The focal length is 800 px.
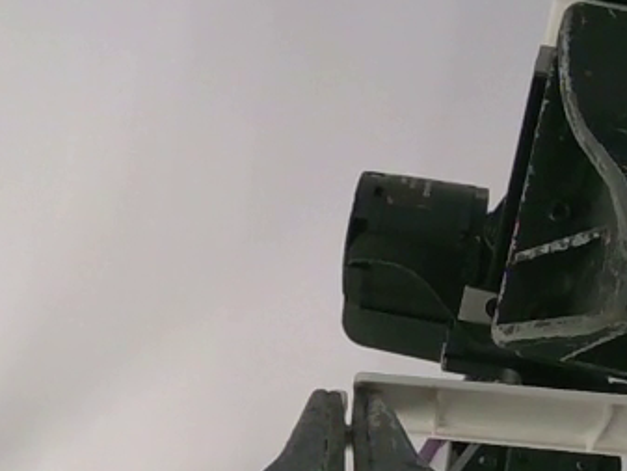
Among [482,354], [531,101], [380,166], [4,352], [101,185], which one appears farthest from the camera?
[4,352]

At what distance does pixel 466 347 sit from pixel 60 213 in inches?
19.79

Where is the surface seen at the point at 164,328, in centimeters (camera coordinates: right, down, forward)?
(-13.4, 8.5, 72.9)

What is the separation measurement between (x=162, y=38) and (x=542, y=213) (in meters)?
0.512

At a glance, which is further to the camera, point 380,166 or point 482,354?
point 380,166

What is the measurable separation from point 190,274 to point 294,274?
0.094 m

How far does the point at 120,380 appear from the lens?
750mm

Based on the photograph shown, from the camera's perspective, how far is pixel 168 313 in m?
0.726

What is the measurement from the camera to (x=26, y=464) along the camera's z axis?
2.599 ft

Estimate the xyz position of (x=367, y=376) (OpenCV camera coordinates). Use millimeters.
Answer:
(10, 25, 141)

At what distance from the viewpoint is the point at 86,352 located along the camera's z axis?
0.752 m

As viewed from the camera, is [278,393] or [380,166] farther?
[278,393]

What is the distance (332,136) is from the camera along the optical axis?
0.663 metres

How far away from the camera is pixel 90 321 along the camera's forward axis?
74.3cm

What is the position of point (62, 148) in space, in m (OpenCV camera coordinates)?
(-0.216, -0.074, 0.713)

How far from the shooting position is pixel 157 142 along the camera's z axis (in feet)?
2.278

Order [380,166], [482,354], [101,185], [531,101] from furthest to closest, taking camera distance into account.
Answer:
[101,185]
[380,166]
[482,354]
[531,101]

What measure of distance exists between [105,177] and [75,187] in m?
0.030

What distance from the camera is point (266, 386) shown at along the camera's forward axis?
28.38 inches

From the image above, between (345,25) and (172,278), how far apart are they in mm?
263

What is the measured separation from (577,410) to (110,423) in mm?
679

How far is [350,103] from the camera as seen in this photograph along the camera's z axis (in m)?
0.655
